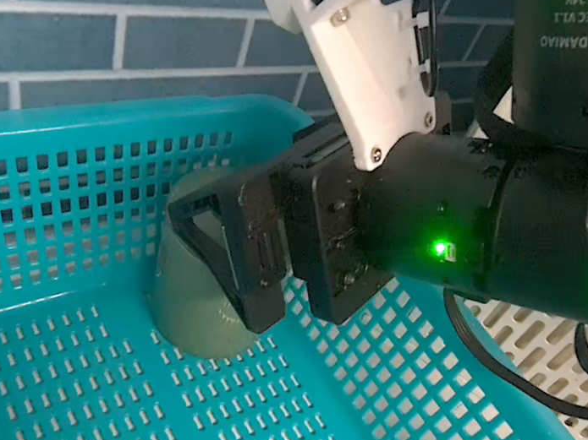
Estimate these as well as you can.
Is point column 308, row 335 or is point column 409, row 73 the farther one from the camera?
That would be point column 308, row 335.
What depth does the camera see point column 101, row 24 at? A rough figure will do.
Approximately 346 mm.
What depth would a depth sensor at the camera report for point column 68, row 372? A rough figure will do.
Approximately 330 mm.
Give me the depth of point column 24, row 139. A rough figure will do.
It's about 292 mm away.
